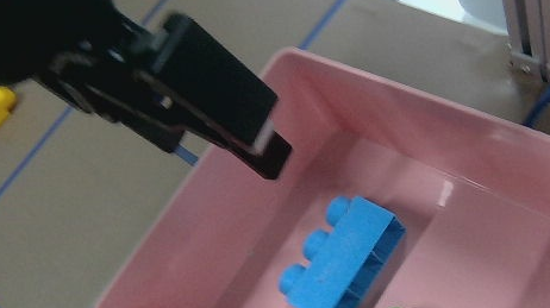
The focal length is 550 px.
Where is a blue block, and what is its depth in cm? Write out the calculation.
Pixel: (327, 290)
Endpoints: (307, 238), (374, 280)
Span in the image = √((374 - 307)² + (280 - 238)²) = 79 px
True span ≈ 6.1 cm
Distance from the camera = focal length · true span / span in the image = 550 · 6.1 / 79 = 42.5 cm
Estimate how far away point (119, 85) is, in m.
0.240
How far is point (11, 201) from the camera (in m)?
0.623
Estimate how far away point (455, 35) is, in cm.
49.3
